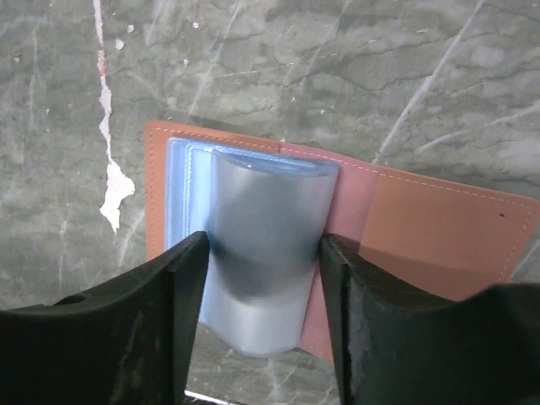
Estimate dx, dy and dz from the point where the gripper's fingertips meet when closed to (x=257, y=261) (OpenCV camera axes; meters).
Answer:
(-0.004, 0.008, -0.015)

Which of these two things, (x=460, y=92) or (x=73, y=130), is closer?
(x=460, y=92)

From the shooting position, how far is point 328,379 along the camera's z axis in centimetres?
18.2

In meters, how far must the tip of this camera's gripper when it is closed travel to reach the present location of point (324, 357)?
0.077

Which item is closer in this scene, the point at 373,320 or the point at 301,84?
the point at 373,320

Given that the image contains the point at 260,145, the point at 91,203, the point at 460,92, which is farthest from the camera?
the point at 91,203

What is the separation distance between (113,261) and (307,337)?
11.3 cm

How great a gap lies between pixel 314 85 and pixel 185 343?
0.107 metres

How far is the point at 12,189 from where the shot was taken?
0.179 meters

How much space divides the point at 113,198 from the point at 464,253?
16.6 centimetres

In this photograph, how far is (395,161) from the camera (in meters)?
0.134

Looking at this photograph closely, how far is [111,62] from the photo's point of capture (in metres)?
0.143

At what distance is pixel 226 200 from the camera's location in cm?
13.1

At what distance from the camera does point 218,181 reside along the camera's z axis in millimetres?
133

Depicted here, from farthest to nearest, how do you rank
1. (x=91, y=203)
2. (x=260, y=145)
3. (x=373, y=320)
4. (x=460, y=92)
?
(x=91, y=203) > (x=260, y=145) > (x=460, y=92) > (x=373, y=320)

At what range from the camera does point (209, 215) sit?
0.480 ft

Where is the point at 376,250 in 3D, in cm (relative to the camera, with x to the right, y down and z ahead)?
(4.3, 2.2, 14.4)

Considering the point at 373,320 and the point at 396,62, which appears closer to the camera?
the point at 373,320

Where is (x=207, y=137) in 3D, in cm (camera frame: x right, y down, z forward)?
(-3.0, -2.7, 14.5)

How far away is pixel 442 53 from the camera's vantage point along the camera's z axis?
118mm

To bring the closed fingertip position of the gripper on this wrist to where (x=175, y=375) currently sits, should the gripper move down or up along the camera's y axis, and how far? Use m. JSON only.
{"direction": "down", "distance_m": 0.038}

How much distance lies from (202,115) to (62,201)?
95 millimetres

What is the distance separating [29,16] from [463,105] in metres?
0.184

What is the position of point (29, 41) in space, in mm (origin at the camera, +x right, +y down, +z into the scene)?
(-110, -71, 147)

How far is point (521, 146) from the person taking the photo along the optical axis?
0.123m

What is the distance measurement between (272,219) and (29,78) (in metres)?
0.133

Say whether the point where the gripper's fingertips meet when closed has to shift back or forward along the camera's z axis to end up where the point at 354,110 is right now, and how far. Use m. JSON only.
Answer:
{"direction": "back", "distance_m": 0.019}
